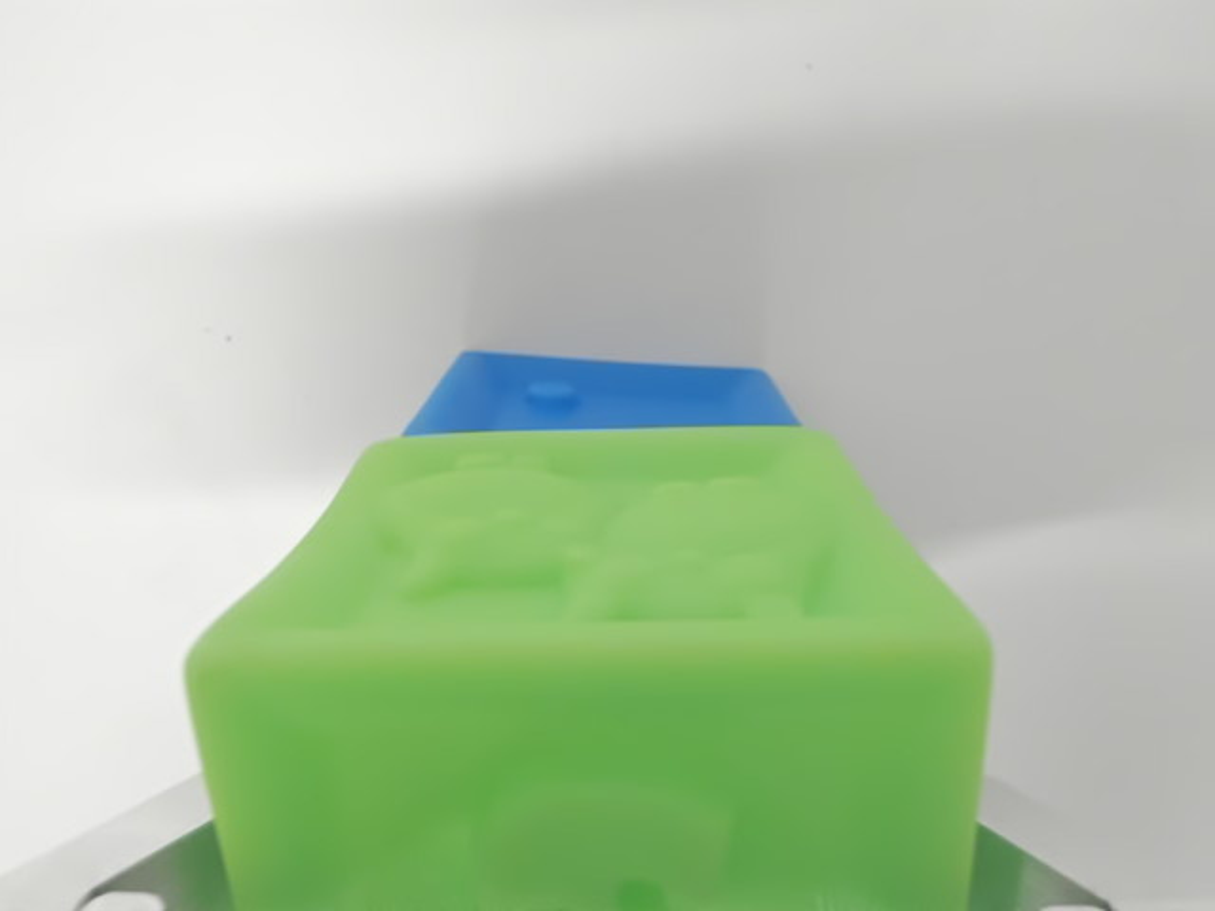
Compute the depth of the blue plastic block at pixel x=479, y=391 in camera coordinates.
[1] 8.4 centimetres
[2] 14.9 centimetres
2
